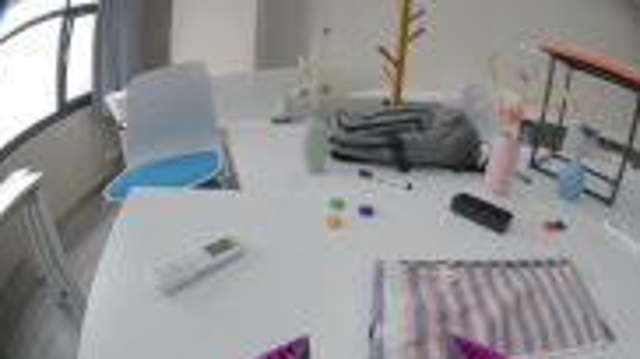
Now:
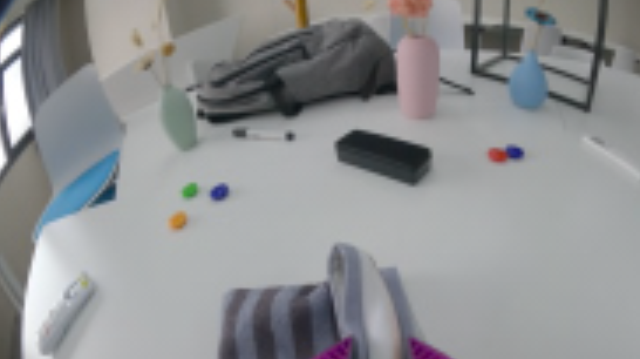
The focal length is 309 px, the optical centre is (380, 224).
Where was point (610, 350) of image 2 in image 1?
[613, 332]
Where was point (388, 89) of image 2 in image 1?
[473, 168]
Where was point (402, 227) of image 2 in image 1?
[497, 255]
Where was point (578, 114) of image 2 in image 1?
[603, 207]
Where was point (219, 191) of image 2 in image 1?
[366, 210]
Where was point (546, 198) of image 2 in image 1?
[577, 255]
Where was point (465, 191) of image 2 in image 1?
[531, 243]
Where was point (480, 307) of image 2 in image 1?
[543, 299]
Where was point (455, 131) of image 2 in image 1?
[521, 207]
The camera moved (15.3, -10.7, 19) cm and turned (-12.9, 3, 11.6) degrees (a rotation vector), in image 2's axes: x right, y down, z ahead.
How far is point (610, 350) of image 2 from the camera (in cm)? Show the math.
In image 1: (613, 332)
Lens distortion: too large to triangulate
Depth by eye ≈ 20.5 cm
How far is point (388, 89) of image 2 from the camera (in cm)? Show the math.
In image 1: (473, 168)
Lens distortion: too large to triangulate
Depth by eye ≈ 65.0 cm
